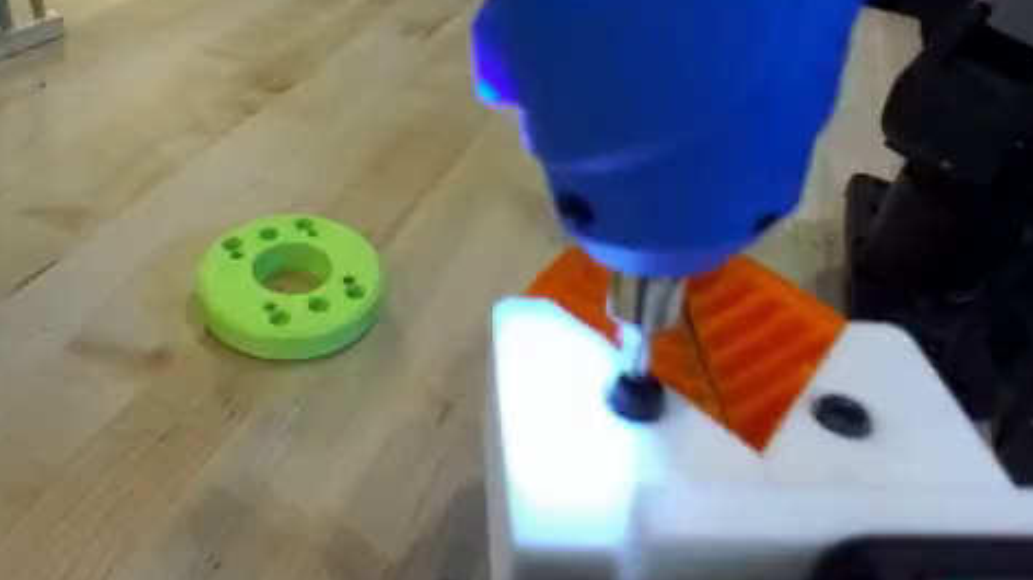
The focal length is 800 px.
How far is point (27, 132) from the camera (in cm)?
48.6
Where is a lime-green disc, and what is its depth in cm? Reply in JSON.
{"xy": [287, 270], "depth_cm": 40.7}
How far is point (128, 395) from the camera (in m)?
0.34
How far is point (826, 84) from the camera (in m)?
0.13
